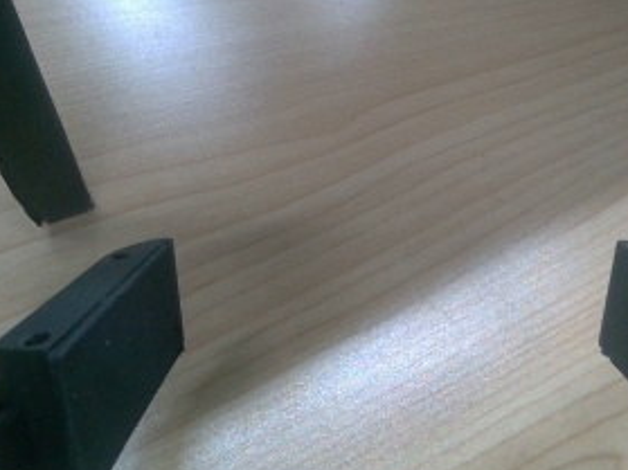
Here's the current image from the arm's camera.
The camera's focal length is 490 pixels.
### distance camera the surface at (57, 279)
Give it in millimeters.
About 126 mm from the camera.

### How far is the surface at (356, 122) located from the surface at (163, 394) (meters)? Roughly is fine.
approx 0.11 m

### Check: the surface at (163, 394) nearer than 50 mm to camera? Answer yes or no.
no

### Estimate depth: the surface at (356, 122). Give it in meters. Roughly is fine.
Approximately 0.17 m.

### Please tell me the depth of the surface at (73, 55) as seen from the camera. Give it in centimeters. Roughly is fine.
Roughly 18 cm.

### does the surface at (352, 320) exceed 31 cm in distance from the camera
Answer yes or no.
no

